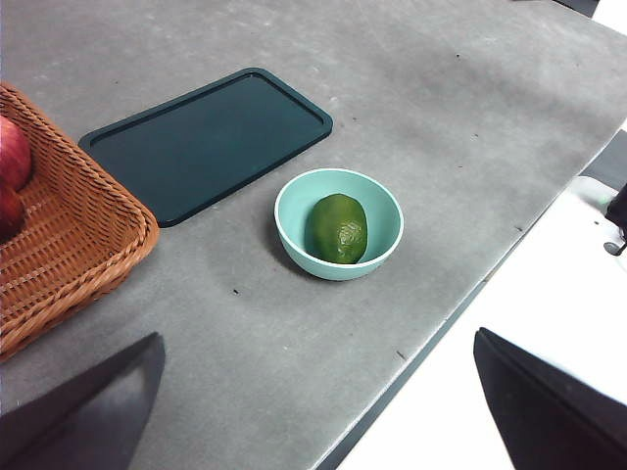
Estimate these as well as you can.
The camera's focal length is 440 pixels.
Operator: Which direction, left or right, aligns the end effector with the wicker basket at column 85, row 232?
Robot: left
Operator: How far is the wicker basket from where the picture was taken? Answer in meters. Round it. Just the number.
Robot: 0.42
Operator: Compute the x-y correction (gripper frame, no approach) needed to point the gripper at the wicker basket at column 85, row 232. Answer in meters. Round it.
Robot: left by 0.22, then down by 0.07
